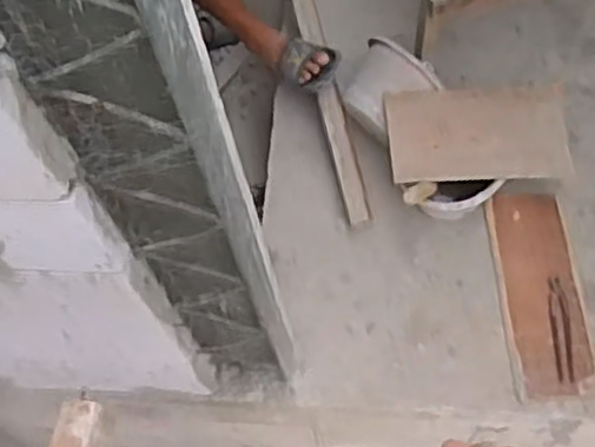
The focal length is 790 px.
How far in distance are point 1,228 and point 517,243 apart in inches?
41.57

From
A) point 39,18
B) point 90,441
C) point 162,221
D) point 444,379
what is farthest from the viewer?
point 444,379

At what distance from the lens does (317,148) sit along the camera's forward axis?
173.0 centimetres

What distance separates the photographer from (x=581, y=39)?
1865mm

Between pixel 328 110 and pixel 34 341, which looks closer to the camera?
pixel 34 341

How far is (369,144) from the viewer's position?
5.587 feet

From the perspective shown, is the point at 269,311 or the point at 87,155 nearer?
the point at 87,155

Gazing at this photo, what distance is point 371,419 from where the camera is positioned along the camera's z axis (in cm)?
163.9

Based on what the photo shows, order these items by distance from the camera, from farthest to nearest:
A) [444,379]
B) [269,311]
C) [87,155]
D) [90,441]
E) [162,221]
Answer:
[444,379]
[269,311]
[162,221]
[87,155]
[90,441]

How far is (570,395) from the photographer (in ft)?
4.896

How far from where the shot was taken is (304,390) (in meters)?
1.606

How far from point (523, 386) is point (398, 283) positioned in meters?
0.319

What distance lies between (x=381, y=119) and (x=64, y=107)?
0.909 m

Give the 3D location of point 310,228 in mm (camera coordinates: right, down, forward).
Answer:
(28, 10, 1702)

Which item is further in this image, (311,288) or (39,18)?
(311,288)

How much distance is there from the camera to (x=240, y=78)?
2.165m

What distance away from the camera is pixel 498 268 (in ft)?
5.332

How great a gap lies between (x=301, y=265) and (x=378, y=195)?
0.228m

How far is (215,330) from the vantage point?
1351 millimetres

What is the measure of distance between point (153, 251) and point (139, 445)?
2.656 ft

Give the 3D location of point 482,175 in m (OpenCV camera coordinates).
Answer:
(0.371, -0.097, 1.562)

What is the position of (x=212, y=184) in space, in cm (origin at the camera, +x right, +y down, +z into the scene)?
(-9.9, -4.6, 92.4)

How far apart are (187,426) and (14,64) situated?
1213 millimetres
